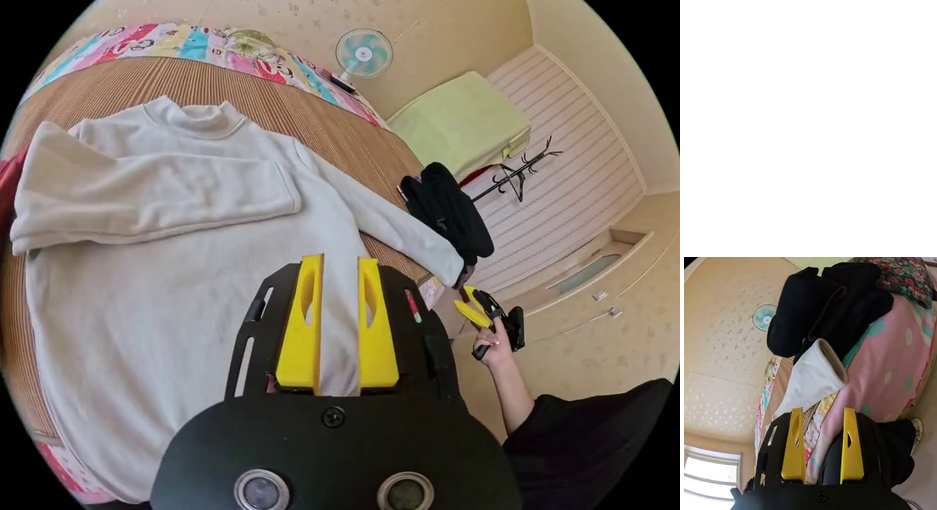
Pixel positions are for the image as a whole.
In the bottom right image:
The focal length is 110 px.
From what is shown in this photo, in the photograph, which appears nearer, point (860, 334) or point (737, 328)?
point (860, 334)

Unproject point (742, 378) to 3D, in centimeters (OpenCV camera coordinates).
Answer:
(-123.7, -14.4, 187.3)

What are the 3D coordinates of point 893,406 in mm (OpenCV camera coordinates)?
(260, 59, 280)

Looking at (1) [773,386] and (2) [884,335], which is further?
(1) [773,386]

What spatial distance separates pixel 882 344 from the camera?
8.02 inches

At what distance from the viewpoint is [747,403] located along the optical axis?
2.030 meters

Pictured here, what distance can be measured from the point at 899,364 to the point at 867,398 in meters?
0.128

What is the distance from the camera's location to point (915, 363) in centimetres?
24.3

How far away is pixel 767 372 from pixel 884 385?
1.665 meters

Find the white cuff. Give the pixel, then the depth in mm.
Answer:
(811, 376), 270 mm

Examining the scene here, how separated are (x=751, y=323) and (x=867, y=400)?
2.089 metres

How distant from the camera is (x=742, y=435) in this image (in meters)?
2.141

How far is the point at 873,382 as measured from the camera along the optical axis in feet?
0.721

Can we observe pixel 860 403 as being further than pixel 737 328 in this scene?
No

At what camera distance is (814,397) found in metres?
0.293

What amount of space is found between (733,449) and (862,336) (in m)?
2.955

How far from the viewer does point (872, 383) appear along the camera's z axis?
220 mm

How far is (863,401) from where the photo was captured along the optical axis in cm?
22.6

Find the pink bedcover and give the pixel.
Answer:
(888, 368)
